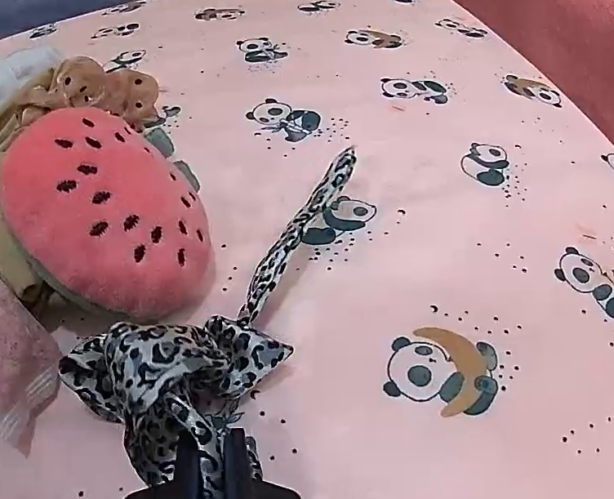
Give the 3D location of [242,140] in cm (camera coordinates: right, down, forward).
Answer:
(-2.8, -5.0, 22.6)

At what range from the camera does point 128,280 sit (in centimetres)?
13.6

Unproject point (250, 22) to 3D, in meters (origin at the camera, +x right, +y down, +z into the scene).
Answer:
(-0.033, -0.158, 0.326)

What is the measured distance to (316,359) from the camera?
0.487 ft

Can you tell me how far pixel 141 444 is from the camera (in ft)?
0.384

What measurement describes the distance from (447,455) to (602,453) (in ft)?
0.171

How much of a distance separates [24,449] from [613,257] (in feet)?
0.733

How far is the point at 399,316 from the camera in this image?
0.159 meters

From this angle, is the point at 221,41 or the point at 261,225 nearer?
the point at 261,225

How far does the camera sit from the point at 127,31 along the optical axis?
331mm

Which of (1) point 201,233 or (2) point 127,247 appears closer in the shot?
(2) point 127,247

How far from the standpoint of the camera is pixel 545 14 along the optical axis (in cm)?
41.2

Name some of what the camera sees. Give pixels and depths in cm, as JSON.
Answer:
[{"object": "watermelon plush", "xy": [104, 201], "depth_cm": 13.2}, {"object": "leopard-print fabric scrunchie", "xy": [171, 364], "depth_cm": 12.2}]

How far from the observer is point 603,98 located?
0.393m

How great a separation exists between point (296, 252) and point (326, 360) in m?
0.044

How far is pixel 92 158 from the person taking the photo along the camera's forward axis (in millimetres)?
134

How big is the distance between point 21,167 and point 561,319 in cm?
17.7

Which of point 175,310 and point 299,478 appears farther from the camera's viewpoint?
point 175,310
